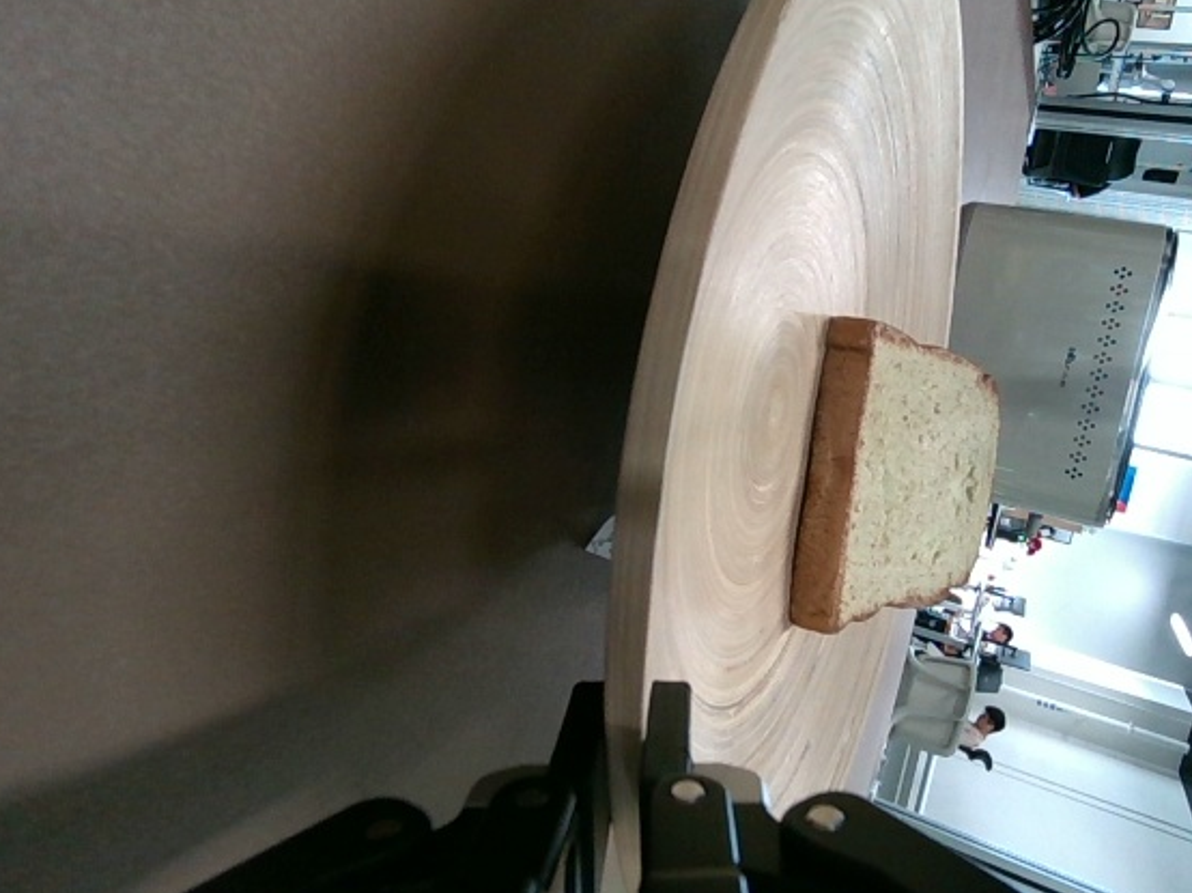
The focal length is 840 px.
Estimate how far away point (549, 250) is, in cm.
19.0
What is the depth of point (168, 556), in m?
0.121
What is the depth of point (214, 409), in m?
0.122
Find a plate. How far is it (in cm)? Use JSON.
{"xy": [788, 321], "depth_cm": 24.1}
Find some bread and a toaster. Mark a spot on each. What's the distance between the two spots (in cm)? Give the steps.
Bread: pixel (891, 472), depth ≈ 27.9 cm
Toaster: pixel (1057, 386), depth ≈ 65.4 cm
Gap in the image plane ≈ 22.8 cm
Depth gap = 65.4 - 27.9 = 37.5 cm
Total distance = √(gap in the image plane² + depth gap²) = √(22.8² + 37.5²) = 43.9 cm
